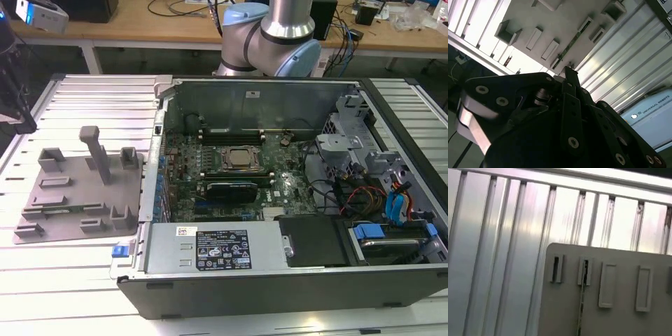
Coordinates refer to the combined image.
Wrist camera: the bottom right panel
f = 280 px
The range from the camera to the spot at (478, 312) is 36.6 centimeters.
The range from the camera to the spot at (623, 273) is 34.5 centimeters.
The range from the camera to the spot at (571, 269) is 35.2 centimeters.
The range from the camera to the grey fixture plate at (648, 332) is 33.7 centimeters.
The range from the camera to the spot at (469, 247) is 37.5 centimeters.
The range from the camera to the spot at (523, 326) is 36.0 centimeters.
